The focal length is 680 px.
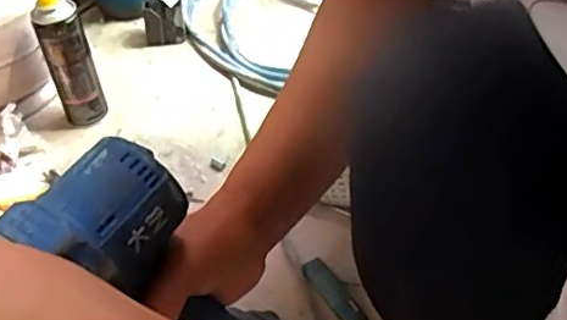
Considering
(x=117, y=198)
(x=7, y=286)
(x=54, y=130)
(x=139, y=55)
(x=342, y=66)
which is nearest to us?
(x=7, y=286)

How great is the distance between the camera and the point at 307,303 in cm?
63.4

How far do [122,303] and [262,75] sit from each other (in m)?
0.696

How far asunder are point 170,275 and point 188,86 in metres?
0.574

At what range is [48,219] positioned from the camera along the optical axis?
296mm

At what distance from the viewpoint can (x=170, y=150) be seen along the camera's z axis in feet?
2.617

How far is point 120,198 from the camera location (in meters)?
0.305

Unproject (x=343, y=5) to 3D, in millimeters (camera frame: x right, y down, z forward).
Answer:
(40, -103, 450)

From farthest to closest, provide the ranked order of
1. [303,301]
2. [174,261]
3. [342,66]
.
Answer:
[303,301] → [342,66] → [174,261]

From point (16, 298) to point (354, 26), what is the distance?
28.8cm

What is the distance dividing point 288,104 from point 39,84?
1.710 feet

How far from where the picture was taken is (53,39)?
752mm

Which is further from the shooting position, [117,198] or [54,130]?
[54,130]

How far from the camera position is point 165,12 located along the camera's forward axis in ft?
3.079

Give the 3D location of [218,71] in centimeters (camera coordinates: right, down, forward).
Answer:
(-8.6, -11.8, 89.9)

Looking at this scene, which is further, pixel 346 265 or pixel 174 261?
pixel 346 265

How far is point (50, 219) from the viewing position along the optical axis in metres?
0.296

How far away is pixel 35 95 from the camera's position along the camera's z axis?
850 millimetres

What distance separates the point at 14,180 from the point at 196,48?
29.9 centimetres

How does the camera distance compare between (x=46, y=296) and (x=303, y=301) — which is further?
(x=303, y=301)

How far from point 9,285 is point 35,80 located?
2.201 feet

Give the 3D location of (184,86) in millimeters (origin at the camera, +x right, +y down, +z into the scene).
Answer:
(-129, -96, 883)

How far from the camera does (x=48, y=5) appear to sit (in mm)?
737
